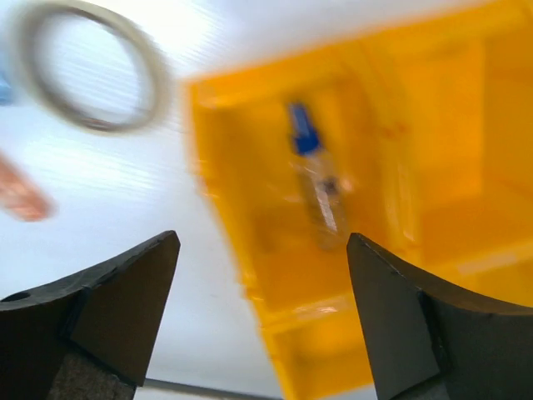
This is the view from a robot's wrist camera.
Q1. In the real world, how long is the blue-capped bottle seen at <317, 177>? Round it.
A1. I'd put the blue-capped bottle seen at <317, 177> at 5 in.

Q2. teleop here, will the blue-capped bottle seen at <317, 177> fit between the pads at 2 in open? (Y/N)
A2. Y

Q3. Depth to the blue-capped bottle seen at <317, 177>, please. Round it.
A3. About 10 in.

